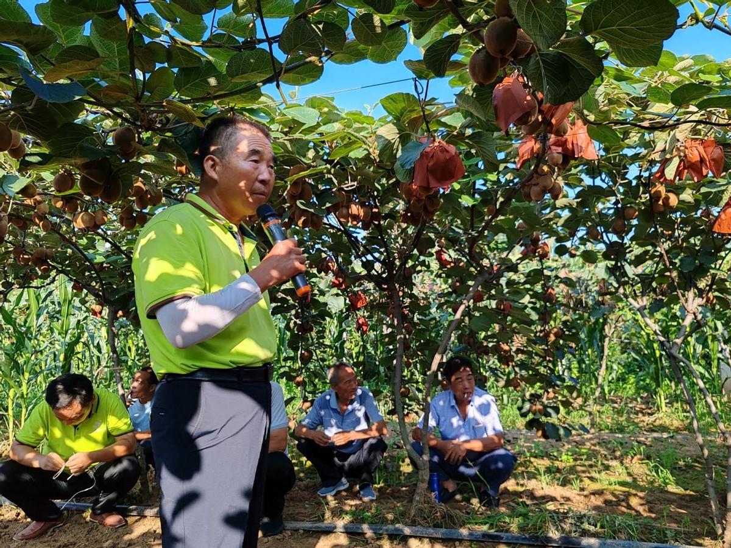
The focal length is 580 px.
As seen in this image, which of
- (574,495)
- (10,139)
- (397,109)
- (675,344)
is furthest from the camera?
(574,495)

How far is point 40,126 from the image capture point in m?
1.25

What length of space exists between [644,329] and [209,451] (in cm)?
520

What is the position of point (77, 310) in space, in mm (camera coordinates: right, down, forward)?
(-3458, 435, 6969)

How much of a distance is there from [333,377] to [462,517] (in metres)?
1.22

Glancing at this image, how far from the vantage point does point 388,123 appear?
1.65m

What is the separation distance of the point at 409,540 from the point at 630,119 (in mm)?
1888

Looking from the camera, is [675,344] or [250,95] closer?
[250,95]

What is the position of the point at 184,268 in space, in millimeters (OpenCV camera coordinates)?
(-357, -10, 1147)

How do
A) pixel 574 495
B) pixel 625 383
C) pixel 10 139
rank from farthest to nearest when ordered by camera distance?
pixel 625 383 → pixel 574 495 → pixel 10 139

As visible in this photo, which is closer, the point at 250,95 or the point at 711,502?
the point at 250,95

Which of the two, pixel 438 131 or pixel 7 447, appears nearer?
pixel 438 131

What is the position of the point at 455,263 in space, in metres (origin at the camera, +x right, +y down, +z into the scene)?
(0.49, -0.05, 3.14)

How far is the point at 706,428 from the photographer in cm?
475

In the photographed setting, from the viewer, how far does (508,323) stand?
10.6ft

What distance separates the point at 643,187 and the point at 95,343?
5788 mm

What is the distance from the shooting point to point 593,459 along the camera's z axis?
3.97 metres

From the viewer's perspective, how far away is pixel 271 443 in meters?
3.06

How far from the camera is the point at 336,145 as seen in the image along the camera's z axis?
2057 mm

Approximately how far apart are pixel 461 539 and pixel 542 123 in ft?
6.34

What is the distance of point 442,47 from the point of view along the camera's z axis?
41.4 inches

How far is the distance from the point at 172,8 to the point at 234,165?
13.3 inches

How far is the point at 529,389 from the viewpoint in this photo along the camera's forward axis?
4.09 metres
